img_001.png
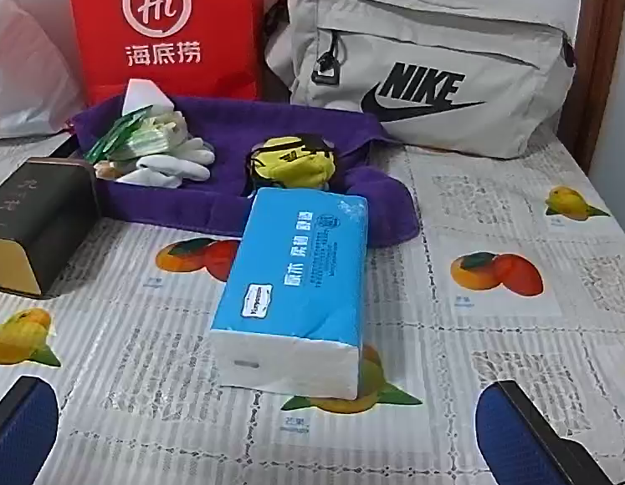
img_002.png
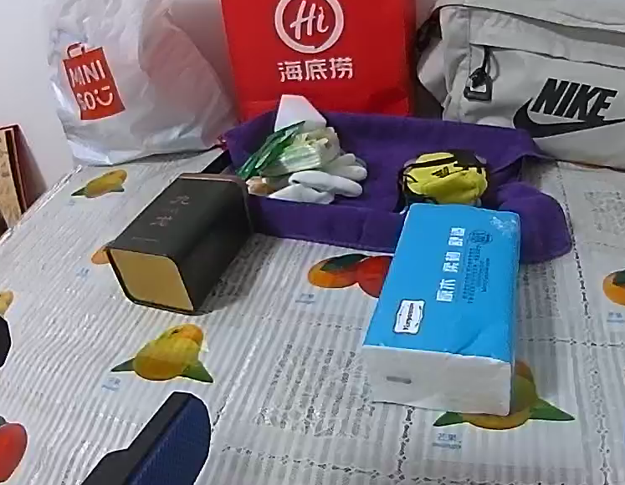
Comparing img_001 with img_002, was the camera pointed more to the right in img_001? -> yes
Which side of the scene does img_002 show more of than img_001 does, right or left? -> left
